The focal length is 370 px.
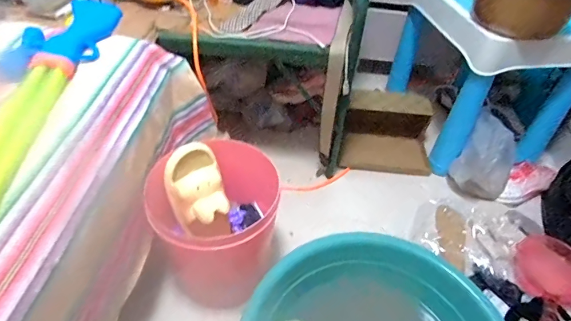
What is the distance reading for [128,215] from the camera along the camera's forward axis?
629mm

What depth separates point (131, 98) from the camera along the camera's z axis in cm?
62.8

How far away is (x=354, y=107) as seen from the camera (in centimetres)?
113.3

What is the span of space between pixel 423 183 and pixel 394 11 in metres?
0.586

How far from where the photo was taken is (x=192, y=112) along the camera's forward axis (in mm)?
808

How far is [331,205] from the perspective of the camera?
98.9 cm

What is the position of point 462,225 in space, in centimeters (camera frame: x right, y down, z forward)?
(45.1, 16.5, 92.4)

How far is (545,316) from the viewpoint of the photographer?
2.340 feet

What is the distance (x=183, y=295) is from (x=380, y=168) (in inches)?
25.16

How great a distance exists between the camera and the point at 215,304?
0.791 m

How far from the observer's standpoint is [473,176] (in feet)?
3.229

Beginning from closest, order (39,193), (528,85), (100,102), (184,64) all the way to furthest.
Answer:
(39,193) → (100,102) → (184,64) → (528,85)

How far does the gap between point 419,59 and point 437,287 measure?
2.889ft

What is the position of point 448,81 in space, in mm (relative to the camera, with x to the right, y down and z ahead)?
(558, -270, 1240)

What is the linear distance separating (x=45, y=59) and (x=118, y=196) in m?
0.237

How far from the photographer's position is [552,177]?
1.004 meters

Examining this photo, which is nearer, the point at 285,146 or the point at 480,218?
the point at 480,218

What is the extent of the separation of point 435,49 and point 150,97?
93.2 centimetres

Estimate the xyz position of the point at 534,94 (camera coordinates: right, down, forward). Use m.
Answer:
(0.823, -0.219, 1.185)

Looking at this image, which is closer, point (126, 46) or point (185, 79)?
point (126, 46)

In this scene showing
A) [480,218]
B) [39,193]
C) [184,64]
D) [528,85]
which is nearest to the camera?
[39,193]

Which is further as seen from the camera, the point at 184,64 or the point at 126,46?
the point at 184,64

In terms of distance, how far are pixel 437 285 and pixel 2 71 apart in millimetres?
800
